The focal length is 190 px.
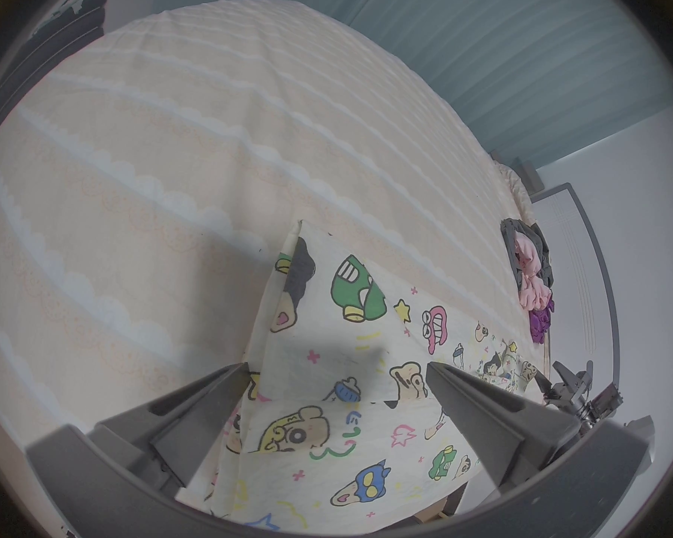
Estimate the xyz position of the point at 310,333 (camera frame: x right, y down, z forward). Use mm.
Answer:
(-15, 38, 110)

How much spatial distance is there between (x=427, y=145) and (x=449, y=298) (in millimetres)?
306

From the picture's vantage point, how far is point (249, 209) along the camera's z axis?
12.5 cm

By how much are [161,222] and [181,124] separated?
0.09 m

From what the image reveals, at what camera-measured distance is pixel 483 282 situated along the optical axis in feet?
0.96

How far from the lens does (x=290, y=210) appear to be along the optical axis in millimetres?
141

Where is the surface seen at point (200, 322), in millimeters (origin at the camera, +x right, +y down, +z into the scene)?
(-76, 30, 93)

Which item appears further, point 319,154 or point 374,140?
point 374,140

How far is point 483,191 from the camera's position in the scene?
47.7 cm

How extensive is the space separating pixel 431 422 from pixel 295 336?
0.453 ft

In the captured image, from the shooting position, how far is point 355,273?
13.7 cm

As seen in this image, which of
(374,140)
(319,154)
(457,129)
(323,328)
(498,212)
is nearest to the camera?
(323,328)

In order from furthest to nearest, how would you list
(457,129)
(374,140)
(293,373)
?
1. (457,129)
2. (374,140)
3. (293,373)

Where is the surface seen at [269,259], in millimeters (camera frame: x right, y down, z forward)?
(-44, -7, 124)

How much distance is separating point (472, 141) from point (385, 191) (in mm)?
890

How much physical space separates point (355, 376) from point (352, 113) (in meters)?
0.30

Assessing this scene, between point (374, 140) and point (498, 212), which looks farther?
point (498, 212)

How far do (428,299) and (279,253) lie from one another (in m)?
0.15

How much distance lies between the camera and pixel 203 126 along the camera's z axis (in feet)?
0.39

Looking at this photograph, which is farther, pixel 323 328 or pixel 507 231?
pixel 507 231

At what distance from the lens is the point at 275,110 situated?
0.527ft

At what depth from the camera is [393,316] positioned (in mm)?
144

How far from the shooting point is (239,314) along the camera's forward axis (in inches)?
4.15
